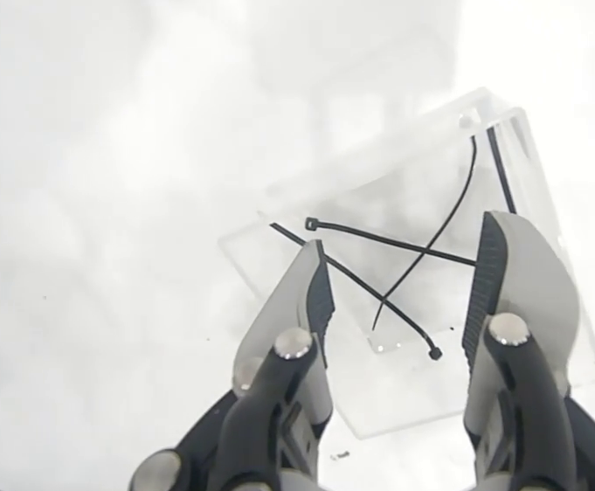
The point at (195, 312) lies at roughly 0.195 metres from the camera.
The depth at the point at (575, 379) is 0.151 metres.
Depth comparison of the point at (536, 111) and the point at (94, 290): the farther is the point at (94, 290).
The point at (533, 169) lies at a distance from the point at (552, 277) of about 0.057 metres.
The point at (142, 15) lies at roughly 0.142 metres from the camera.
Looking through the camera, the point at (533, 169) is about 0.120 metres away.
The depth at the point at (552, 277) is 0.081 metres.
